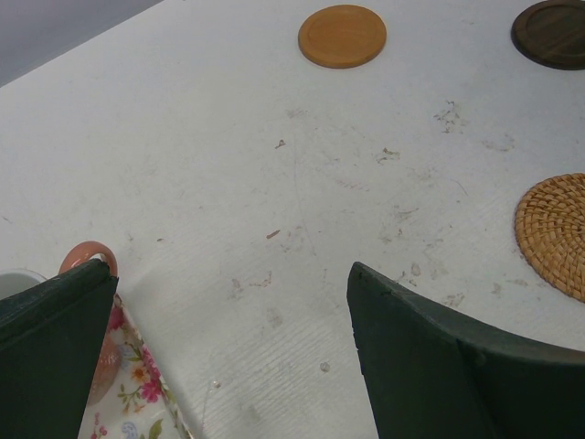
The floral-patterned tray at (135, 411) would fall on which page of a book spread, right or left, if the image is printed as-is?
A: left B: right
Answer:
A
To centre the salmon-pink cup handle at (87, 249) in the shot, which way should the camera pan, right or left?
A: right B: left
Answer:
B
After mirroring the image top-to-bottom, is the dark brown coaster at (566, 31) on the right or left side?
A: left B: right
Answer:
B
